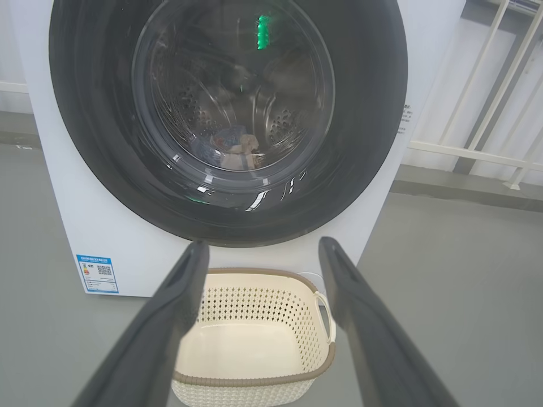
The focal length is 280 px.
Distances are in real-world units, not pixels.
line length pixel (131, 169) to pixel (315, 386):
0.50 m.
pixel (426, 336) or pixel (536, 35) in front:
Pixel (426, 336).
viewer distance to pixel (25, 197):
0.83 m.
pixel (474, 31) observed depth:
1.15 m.
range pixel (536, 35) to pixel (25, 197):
2.11 m.
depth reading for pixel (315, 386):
0.51 m.
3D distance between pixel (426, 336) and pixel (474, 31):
1.29 m.
